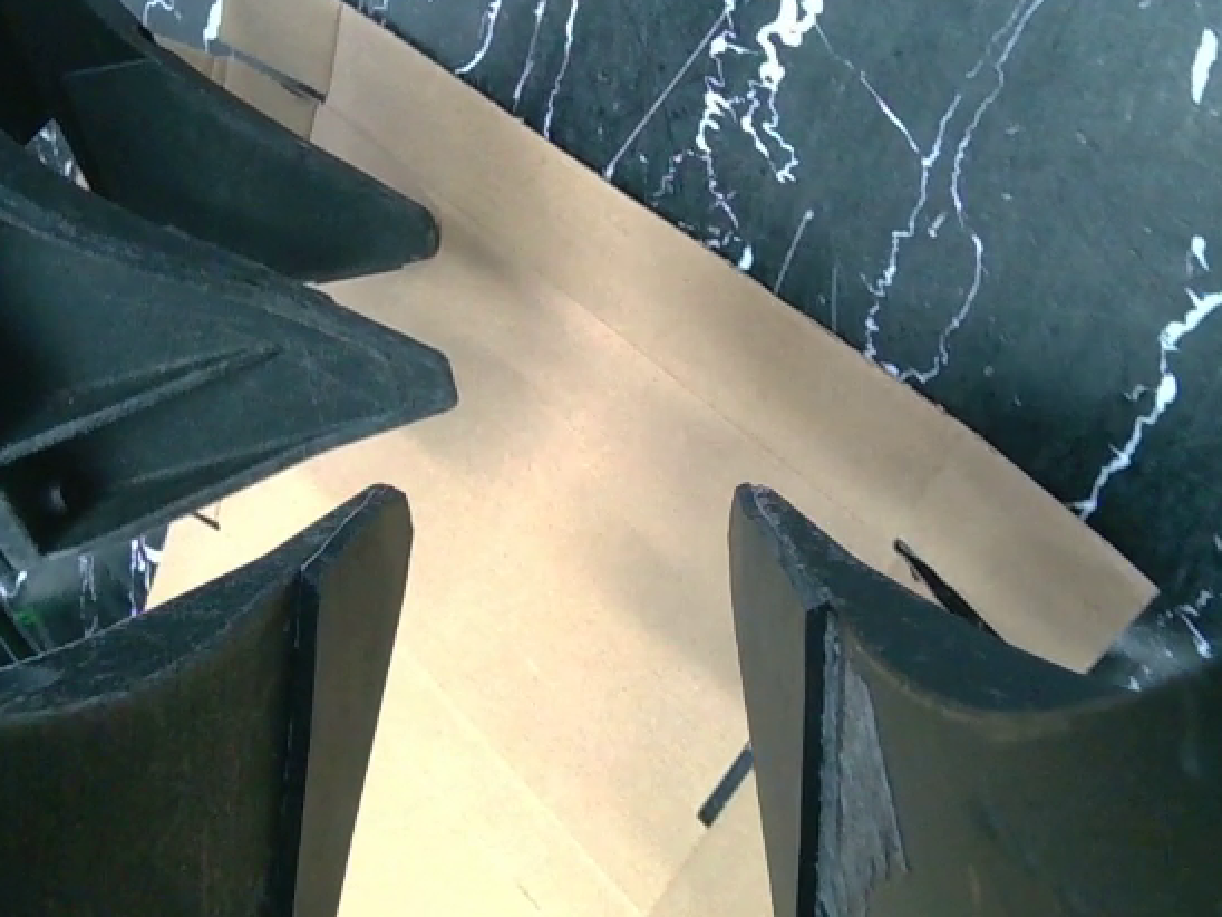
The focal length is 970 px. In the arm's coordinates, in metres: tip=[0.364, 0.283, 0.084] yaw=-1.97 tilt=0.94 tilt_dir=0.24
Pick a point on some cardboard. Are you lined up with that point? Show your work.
Cardboard: at (661, 391)
Where the gripper would land if lowered vertically: (776, 434)
Offset right in the picture ≈ -0.030 m
Offset up in the picture ≈ 0.006 m
Picture right, in the arm's axes = (cos(yaw), sin(yaw)) = (cos(-1.97), sin(-1.97)) = (-0.389, -0.921)
Picture up, in the arm's axes = (-sin(yaw), cos(yaw)) = (0.921, -0.389)
Move = offset right × picture right + offset up × picture up = -0.030 × (-0.389, -0.921) + 0.006 × (0.921, -0.389) = (0.017, 0.025) m
Target = tip + move = (0.364, 0.283) + (0.017, 0.025) = (0.381, 0.308) m
Length of the move = √(0.017² + 0.025²) = 0.030 m
Lined up (within 0.02 m)? 0.030 ≥ 0.02, so no
